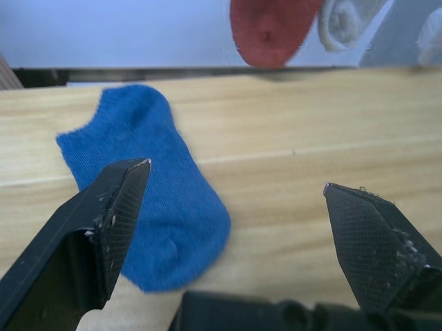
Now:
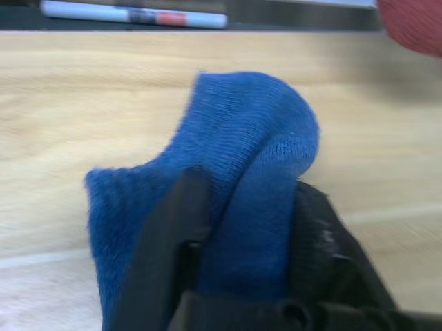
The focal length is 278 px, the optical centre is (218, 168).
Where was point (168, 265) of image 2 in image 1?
on the gripper
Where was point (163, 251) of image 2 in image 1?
on the gripper
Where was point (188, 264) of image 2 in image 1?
on the gripper
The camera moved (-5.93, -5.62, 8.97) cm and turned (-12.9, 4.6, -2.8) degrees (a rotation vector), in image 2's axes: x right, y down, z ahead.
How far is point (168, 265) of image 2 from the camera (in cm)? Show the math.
In image 1: it moves with the camera, so can't triangulate
Estimated depth ≈ 5.9 cm
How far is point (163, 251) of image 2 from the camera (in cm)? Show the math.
In image 1: it moves with the camera, so can't triangulate
Estimated depth ≈ 6.2 cm
